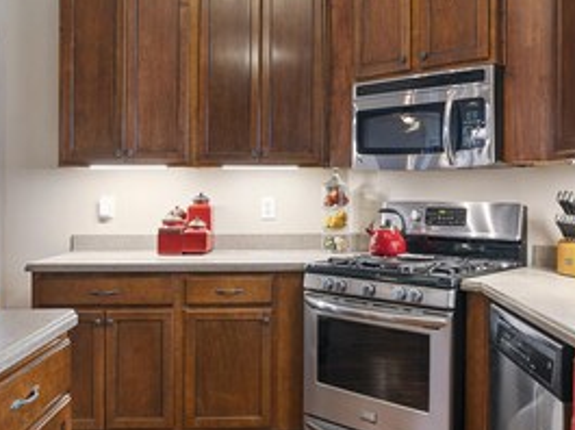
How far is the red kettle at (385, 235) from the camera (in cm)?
321.5
